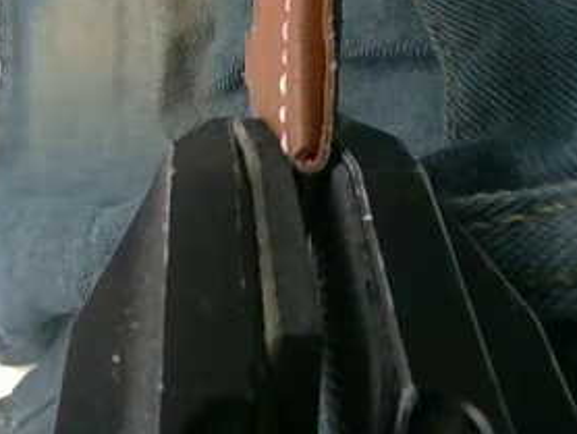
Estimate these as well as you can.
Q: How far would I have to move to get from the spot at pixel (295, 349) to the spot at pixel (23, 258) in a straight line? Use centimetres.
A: 22.5 centimetres
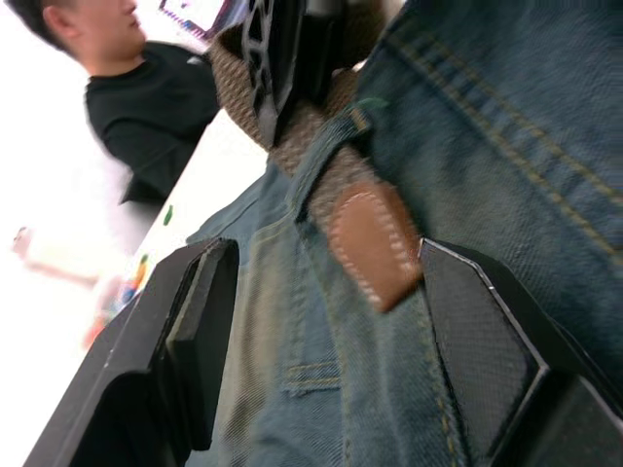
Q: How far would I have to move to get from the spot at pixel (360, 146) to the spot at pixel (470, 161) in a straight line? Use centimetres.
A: 4.4 centimetres
